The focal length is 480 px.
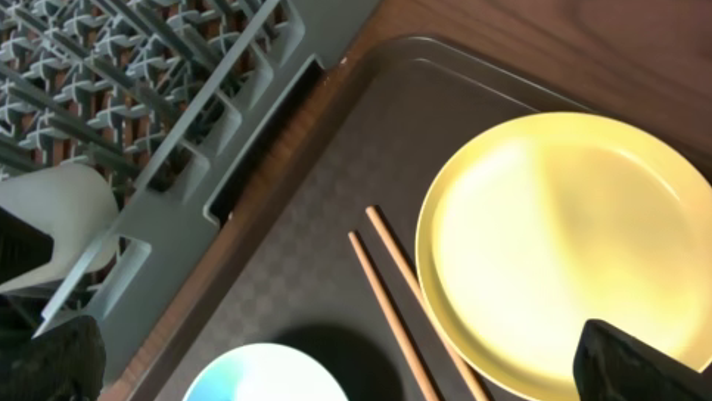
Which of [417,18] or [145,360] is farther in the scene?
[417,18]

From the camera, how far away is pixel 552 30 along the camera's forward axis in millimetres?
368

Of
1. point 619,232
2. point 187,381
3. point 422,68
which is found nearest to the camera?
point 619,232

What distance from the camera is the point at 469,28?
0.382 metres

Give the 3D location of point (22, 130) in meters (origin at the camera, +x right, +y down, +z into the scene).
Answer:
(-0.314, -0.066, 0.430)

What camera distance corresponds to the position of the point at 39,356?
7.5 cm

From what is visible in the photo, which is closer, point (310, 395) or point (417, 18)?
point (310, 395)

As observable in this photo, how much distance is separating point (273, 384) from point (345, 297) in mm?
77

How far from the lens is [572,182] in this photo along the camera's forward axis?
33.4 centimetres

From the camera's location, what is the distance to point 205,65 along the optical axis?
15.78 inches

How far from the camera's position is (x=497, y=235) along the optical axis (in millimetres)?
335

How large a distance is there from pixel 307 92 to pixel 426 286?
18.4 cm

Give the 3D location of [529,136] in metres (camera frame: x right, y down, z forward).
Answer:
(0.120, -0.045, 0.335)

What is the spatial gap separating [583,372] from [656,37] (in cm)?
34.3

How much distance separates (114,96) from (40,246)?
0.194 meters

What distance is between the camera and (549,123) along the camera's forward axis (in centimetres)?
33.2

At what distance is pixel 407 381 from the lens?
32.3 cm

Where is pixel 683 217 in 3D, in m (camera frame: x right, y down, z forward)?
(0.207, 0.010, 0.310)

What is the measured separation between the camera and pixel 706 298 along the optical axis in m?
0.298

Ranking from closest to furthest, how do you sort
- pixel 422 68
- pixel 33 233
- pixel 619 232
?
pixel 33 233 < pixel 619 232 < pixel 422 68

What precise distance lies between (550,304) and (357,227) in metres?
0.139

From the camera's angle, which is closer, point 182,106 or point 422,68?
point 422,68

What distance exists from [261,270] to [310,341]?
2.54 inches
